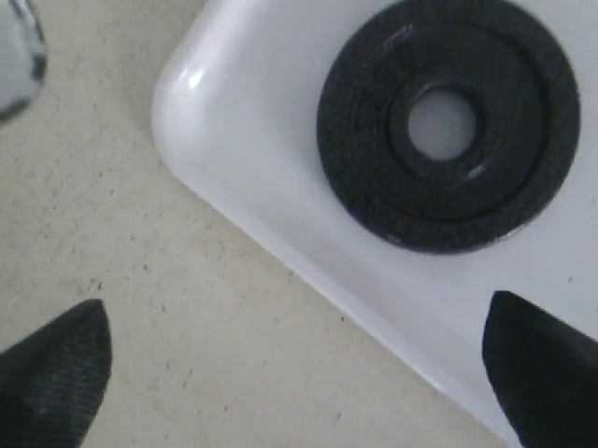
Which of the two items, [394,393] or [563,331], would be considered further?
[394,393]

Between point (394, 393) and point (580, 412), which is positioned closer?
point (580, 412)

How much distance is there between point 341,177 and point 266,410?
101mm

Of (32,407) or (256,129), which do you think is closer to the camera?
(32,407)

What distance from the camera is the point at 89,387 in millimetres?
109

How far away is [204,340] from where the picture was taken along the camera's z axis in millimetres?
193

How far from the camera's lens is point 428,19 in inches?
6.59

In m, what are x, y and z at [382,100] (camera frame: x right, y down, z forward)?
(0.032, -0.038, 0.170)

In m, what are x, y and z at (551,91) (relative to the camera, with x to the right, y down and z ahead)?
(0.089, -0.040, 0.162)

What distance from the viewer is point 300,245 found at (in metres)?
0.186

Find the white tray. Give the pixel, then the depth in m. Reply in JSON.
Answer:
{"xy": [272, 150], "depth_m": 0.188}

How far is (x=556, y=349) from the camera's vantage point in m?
0.089

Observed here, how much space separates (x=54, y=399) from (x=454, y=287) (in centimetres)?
14.2

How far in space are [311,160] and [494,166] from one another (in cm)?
6.8

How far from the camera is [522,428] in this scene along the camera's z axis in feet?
0.336

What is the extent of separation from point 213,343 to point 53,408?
101mm

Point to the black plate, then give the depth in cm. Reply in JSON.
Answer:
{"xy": [448, 122], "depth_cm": 17.5}

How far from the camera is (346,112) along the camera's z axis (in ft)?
0.565

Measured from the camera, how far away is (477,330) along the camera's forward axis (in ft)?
0.596
